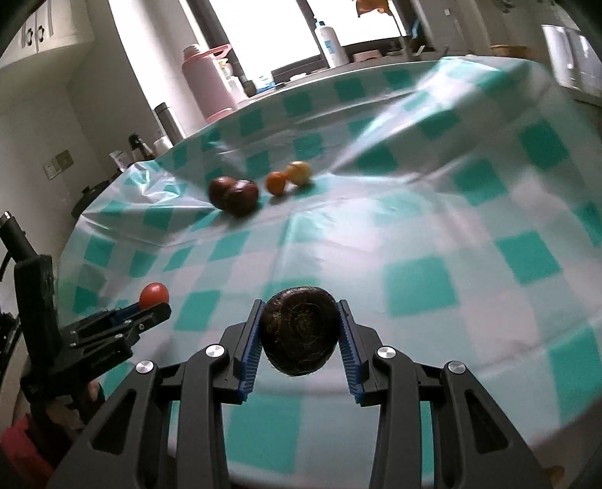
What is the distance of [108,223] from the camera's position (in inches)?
14.79

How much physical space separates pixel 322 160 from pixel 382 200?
179 millimetres

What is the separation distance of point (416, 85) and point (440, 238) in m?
0.369

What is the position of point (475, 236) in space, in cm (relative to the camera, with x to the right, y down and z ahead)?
(16.1, -0.8, 17.6)

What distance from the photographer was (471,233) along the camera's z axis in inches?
7.13

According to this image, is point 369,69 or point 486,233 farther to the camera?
point 369,69

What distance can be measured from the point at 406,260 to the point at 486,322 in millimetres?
90

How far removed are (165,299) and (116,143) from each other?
0.996m

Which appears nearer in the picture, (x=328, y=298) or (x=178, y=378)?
(x=178, y=378)

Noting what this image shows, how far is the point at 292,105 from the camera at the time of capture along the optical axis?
1.445ft

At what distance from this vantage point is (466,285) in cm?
14.7

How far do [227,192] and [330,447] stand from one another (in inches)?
15.09

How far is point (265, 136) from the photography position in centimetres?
46.1

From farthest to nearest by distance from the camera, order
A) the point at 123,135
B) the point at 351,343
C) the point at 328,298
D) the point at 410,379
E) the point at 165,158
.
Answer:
1. the point at 123,135
2. the point at 165,158
3. the point at 328,298
4. the point at 351,343
5. the point at 410,379

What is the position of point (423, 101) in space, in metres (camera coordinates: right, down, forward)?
(0.199, -0.233, 0.295)

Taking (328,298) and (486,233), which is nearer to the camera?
(328,298)

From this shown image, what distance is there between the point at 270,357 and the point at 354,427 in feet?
0.238

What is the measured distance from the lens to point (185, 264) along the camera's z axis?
1.109ft

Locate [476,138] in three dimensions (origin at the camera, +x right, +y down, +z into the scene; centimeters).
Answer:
(21.8, -13.3, 21.2)

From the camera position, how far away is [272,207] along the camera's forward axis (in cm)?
37.3

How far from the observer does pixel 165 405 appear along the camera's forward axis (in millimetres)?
59

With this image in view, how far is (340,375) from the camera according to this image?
5.43 inches

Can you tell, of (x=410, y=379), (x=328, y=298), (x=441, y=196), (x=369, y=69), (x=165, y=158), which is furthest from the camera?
(x=165, y=158)
